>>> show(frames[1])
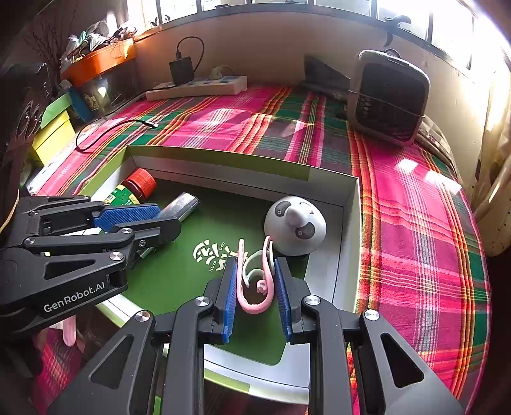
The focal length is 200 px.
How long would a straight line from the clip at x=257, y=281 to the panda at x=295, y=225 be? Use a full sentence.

The Euclidean distance from the clip at x=257, y=281 to the panda at x=295, y=225 measures 4.3 cm.

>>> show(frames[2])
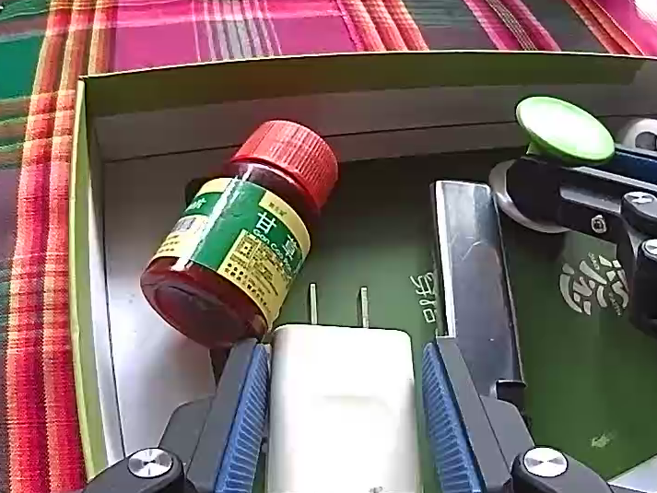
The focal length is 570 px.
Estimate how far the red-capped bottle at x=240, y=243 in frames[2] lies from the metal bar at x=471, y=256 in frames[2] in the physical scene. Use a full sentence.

distance from the metal bar at x=471, y=256 in frames[2] to the red-capped bottle at x=240, y=243 in frames[2] is roughly 6.9 cm

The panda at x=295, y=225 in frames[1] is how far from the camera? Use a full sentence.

Relative to the camera, the panda at x=295, y=225 in frames[1] sits at a depth of 12.5 cm.

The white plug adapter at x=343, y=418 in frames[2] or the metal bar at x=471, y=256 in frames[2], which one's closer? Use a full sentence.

Between the metal bar at x=471, y=256 in frames[2] and the white plug adapter at x=343, y=418 in frames[2], the one that comes first in depth is the white plug adapter.

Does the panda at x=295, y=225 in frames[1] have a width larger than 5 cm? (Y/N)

N

